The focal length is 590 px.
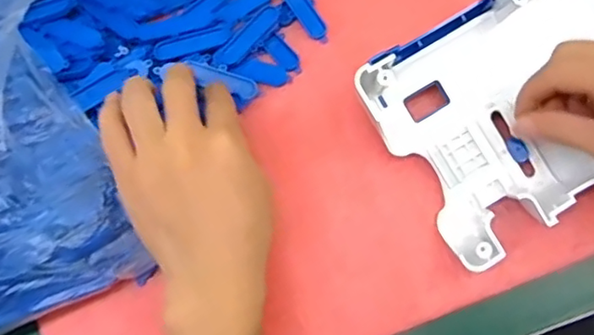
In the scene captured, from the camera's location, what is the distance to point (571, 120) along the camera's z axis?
12.01 inches

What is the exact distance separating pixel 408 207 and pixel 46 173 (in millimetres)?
231

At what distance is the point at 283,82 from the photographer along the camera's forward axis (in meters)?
0.413

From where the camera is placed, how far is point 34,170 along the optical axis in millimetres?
404

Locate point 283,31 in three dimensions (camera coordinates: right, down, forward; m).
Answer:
(-0.008, -0.098, 0.422)

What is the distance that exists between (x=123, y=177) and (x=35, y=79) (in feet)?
0.378

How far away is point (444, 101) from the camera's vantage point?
373mm

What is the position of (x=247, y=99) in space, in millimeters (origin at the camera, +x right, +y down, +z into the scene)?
(-32, -48, 413)

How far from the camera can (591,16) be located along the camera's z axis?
36.5 cm

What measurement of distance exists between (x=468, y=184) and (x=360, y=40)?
5.16 inches

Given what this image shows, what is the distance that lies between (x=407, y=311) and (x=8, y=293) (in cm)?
22.9

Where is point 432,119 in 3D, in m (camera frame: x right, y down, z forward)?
(0.088, -0.031, 0.372)

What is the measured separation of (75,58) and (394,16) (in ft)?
0.725

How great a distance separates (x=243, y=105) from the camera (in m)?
0.412

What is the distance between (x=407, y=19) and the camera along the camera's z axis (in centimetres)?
41.0

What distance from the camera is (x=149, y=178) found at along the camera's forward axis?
1.116 feet

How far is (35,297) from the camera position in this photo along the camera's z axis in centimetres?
37.7
